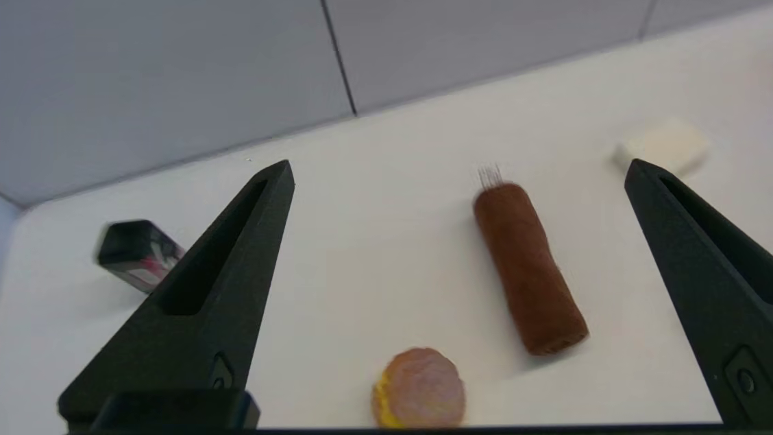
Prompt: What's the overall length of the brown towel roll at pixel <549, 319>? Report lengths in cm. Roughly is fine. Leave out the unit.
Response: 16

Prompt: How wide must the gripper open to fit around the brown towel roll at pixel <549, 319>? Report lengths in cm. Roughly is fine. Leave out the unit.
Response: 5

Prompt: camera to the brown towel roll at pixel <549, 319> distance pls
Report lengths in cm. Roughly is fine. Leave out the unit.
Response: 36

